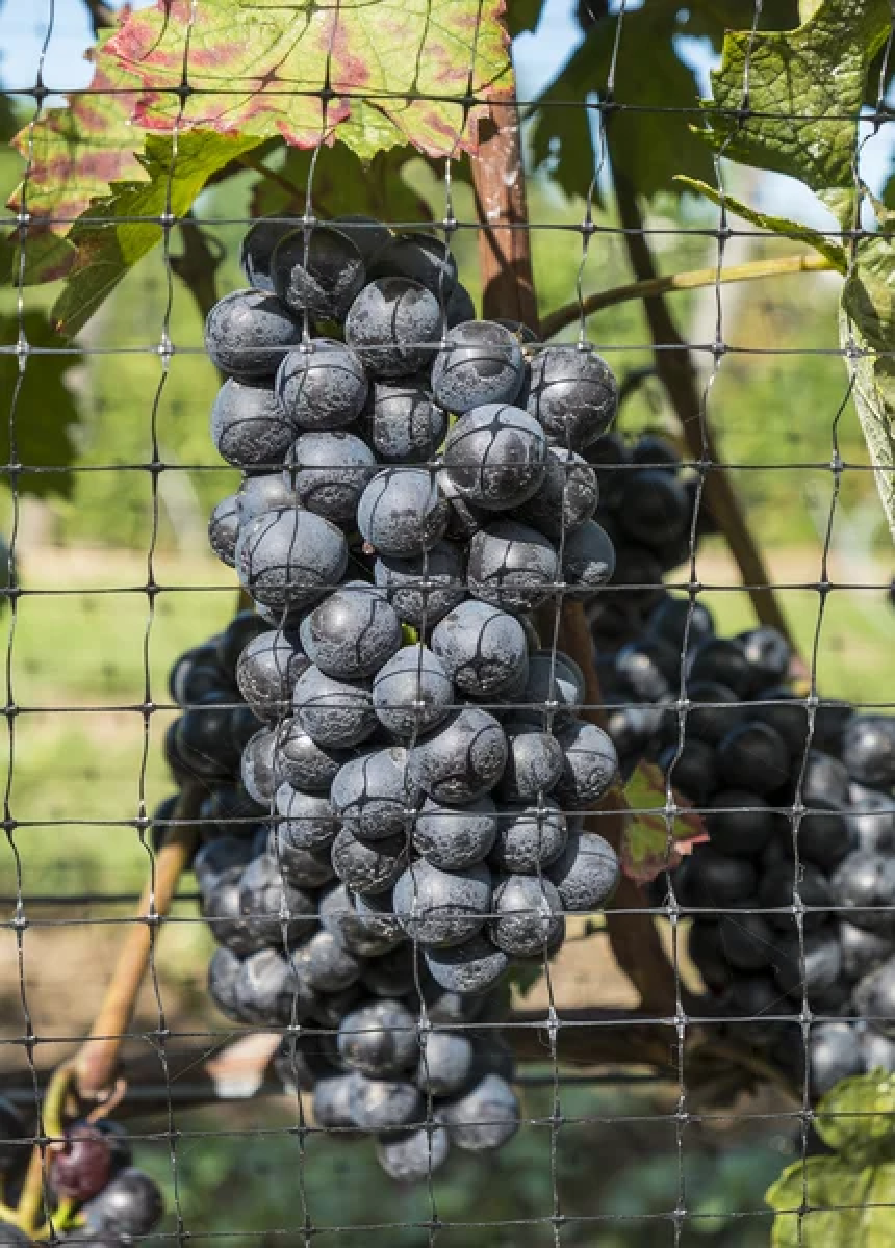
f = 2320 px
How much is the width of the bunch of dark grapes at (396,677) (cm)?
6.4 centimeters
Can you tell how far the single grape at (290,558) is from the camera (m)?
0.380 meters
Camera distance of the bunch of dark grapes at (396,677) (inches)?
15.1 inches
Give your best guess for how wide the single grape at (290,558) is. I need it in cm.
1.8 centimeters
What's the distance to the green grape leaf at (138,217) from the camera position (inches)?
15.9 inches
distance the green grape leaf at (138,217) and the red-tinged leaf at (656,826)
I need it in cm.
14.9 centimeters
